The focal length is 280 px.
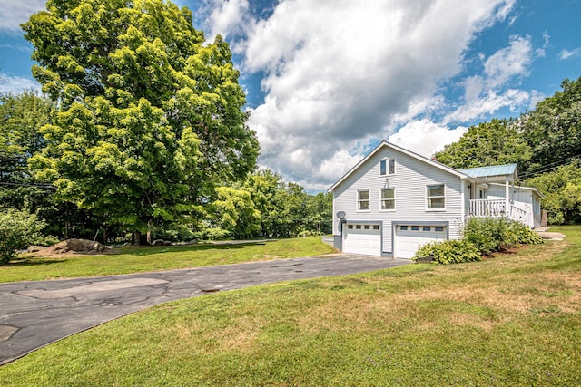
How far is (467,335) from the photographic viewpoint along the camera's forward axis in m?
4.50

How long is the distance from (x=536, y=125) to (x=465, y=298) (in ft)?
150

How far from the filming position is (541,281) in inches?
278

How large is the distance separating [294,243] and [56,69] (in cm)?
2158

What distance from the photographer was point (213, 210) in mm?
21359

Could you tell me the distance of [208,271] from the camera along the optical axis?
12234 millimetres

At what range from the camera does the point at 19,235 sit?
44.4ft

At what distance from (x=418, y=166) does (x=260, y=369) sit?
54.4 ft

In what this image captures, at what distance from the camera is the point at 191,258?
1552 cm

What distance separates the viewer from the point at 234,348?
4.34 m

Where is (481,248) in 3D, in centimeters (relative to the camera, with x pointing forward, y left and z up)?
(1230, -850, -246)

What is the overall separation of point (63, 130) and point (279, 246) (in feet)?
53.7

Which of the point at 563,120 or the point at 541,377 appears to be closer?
the point at 541,377

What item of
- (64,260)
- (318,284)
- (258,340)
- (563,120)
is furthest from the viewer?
(563,120)

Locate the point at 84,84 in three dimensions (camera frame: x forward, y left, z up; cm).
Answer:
(2009, 1493, 791)

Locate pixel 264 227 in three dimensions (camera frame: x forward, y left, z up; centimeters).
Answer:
(4006, 374, -499)

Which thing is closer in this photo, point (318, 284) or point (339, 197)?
point (318, 284)

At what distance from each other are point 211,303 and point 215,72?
1996 centimetres

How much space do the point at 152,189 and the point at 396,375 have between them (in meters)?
19.7

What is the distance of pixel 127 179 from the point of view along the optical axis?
1795cm

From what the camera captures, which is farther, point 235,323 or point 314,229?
point 314,229

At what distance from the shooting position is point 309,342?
14.7 feet

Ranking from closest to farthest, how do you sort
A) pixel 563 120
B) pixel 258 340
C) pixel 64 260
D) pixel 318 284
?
1. pixel 258 340
2. pixel 318 284
3. pixel 64 260
4. pixel 563 120
